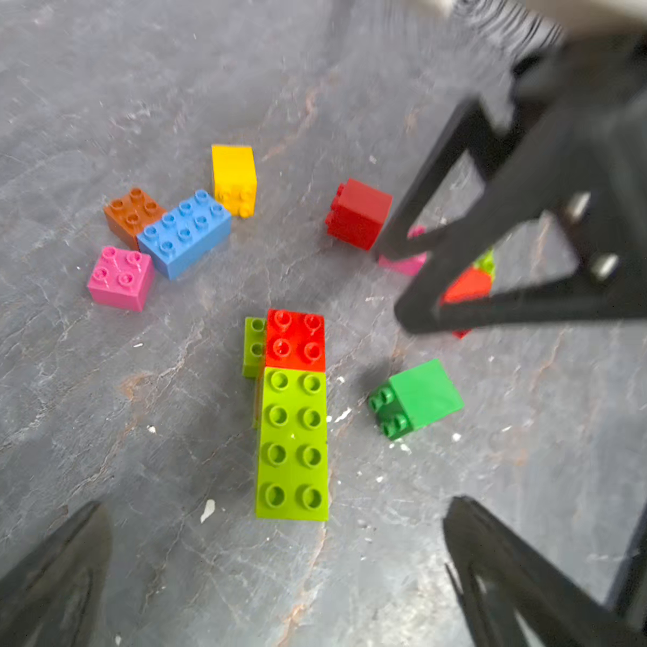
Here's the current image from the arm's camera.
Input: Suppose the yellow brick near (234, 178) were placed in the lime bar near (290, 448)'s spot. Would it appear larger in the camera image than it does now?
A. yes
B. no
Output: A
Input: If the gripper ignored the item closer to the image's top edge, which of the red square near (295, 342) or the yellow brick near (234, 178) would it pick?
A. the yellow brick
B. the red square
Output: B
